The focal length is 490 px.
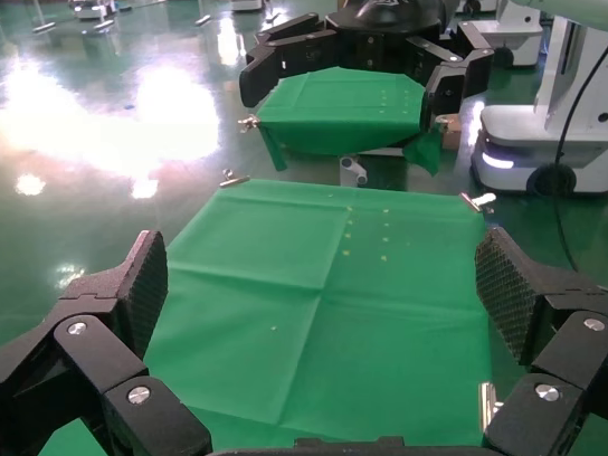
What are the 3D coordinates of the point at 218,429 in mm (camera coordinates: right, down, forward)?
(-107, 251, 605)

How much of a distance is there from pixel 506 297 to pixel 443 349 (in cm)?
60.7

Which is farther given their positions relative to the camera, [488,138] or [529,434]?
[488,138]

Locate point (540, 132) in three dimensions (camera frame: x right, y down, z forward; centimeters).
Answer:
(96.8, -39.3, 200.6)

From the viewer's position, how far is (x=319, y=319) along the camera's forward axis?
76.1cm

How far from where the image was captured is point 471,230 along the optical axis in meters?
0.95

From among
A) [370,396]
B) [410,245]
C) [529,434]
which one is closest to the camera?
[529,434]

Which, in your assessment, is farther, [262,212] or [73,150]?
[73,150]

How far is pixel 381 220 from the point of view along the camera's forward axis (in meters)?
0.99

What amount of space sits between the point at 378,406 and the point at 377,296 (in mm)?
207

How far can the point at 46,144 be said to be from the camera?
2.65 m

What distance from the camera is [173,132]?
9.189ft

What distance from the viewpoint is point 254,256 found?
88.8 centimetres

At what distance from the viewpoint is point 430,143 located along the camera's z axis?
1.43 metres

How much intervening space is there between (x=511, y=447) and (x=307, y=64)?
1.003 feet

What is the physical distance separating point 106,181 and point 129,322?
2.40 meters

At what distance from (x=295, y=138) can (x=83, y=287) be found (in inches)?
54.50

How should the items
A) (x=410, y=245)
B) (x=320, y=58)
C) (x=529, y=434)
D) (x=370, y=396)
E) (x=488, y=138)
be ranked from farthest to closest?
(x=488, y=138) > (x=410, y=245) > (x=370, y=396) > (x=320, y=58) > (x=529, y=434)

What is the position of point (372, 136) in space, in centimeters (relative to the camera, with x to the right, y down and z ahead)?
(20.2, -27.0, 144.0)

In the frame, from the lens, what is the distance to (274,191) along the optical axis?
107.3cm

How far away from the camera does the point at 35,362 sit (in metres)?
0.10

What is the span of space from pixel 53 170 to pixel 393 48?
2.46 metres

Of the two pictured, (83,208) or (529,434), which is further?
(83,208)
